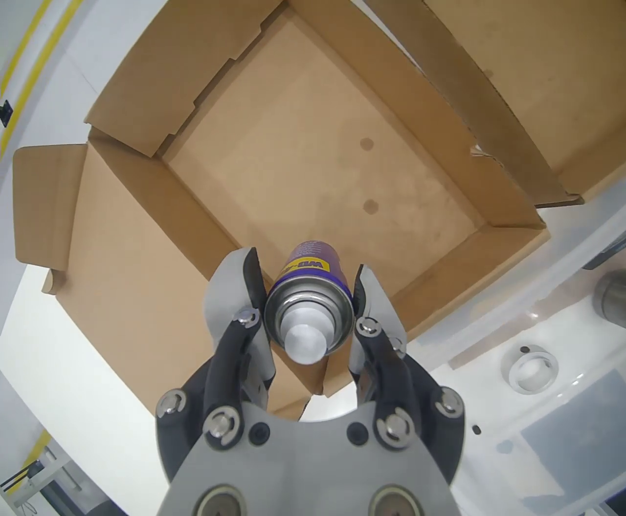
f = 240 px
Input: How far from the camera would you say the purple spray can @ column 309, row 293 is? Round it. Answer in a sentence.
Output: The depth is 0.11 m.
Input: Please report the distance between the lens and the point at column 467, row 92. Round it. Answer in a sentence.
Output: It's 0.15 m away.
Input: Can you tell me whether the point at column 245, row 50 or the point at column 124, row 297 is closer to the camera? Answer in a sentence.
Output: The point at column 245, row 50 is closest.
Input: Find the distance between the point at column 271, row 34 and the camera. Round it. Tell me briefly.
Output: About 0.21 m.
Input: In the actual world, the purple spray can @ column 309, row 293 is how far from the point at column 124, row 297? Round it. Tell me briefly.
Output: Somewhere around 0.26 m.
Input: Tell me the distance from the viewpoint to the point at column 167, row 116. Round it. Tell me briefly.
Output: About 0.22 m.
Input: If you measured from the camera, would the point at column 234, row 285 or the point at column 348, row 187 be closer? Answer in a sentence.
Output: The nearer one is the point at column 234, row 285.
